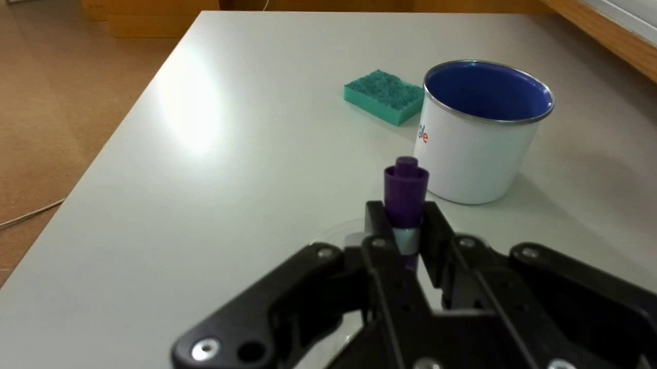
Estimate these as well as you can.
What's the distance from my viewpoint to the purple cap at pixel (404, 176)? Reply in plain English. 15.6 cm.
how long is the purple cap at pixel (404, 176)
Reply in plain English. Roughly 3.0 cm at its longest.
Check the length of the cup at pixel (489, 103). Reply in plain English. Best guess, 12.9 cm.
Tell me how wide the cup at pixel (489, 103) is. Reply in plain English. Probably around 8.6 cm.
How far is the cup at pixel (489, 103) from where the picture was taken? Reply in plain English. Somewhere near 35.5 cm.
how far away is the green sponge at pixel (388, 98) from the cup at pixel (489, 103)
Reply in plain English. It comes to 11.6 cm.
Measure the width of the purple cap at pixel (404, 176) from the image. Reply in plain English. I'd put it at 1.7 cm.
